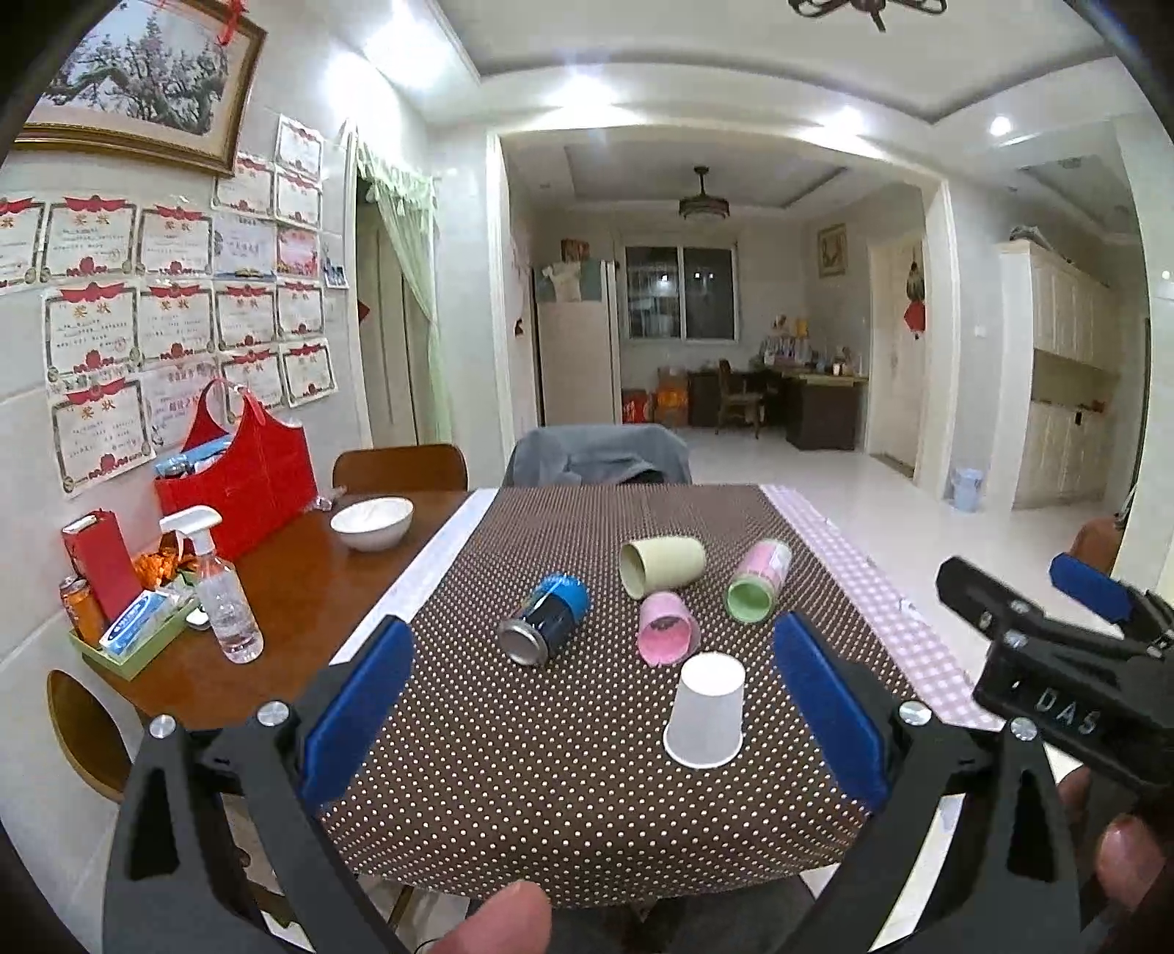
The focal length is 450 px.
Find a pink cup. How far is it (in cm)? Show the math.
Location: (670, 634)
Edges: (668, 591), (668, 665)
Size in pixels = 665 − 591 = 74 px
True size ≈ 8.4 cm
Distance = focal length × true size ÷ size in pixels = 450 × 8.4 ÷ 74 = 51.1 cm
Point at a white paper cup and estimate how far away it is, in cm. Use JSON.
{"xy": [703, 733], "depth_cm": 32.5}
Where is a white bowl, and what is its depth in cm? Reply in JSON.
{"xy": [389, 525], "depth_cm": 75.2}
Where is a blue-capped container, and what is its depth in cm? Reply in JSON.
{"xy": [536, 634], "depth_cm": 45.5}
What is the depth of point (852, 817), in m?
0.247
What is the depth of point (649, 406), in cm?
516.4
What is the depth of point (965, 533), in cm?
210.3
